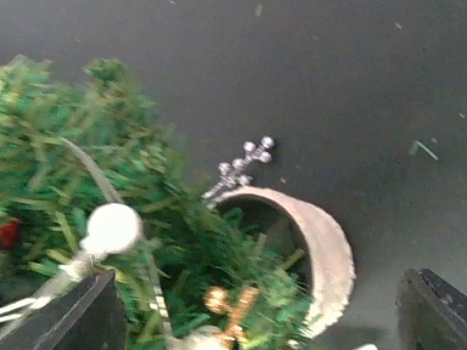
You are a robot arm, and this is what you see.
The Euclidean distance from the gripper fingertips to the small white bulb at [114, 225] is 67 millimetres.
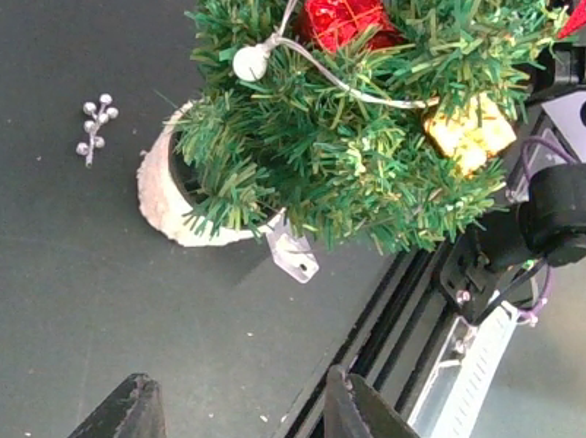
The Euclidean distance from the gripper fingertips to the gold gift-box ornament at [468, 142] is 209 millimetres.
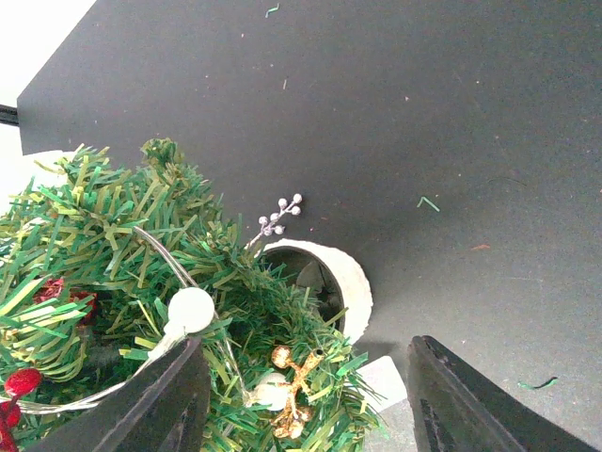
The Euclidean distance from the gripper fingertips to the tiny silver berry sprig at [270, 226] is 273 millimetres.
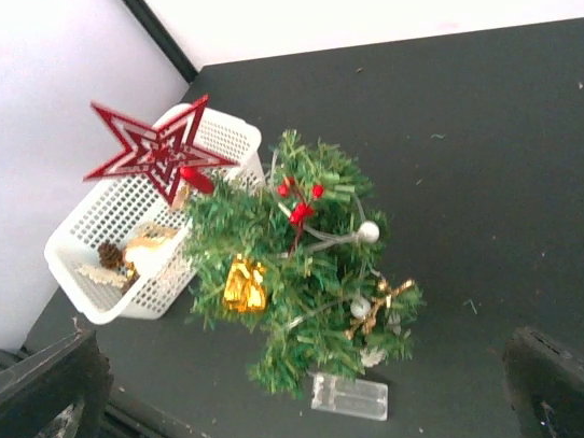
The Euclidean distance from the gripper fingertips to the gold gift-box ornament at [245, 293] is 205 millimetres.
